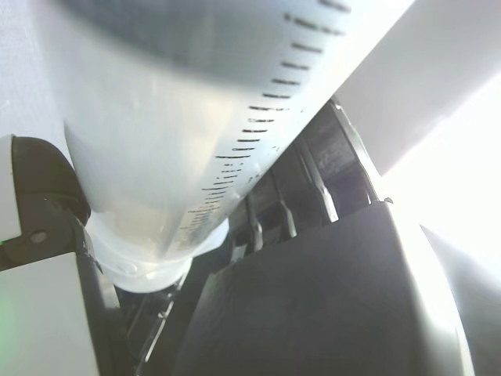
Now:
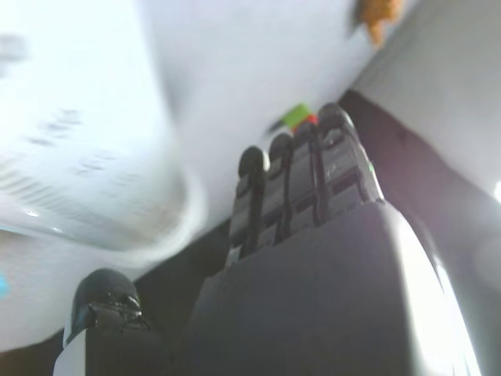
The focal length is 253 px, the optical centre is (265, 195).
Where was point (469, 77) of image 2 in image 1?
[339, 94]
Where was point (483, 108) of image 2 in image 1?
[353, 118]
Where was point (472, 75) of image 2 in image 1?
[340, 93]
